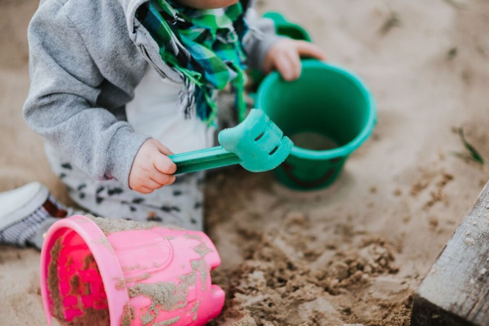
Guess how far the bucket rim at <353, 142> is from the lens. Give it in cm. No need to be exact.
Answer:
85 cm.
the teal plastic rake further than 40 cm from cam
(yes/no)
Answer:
Yes.
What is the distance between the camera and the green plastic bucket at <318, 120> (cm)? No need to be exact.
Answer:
103 cm.
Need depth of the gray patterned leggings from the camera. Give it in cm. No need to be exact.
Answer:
87 cm.
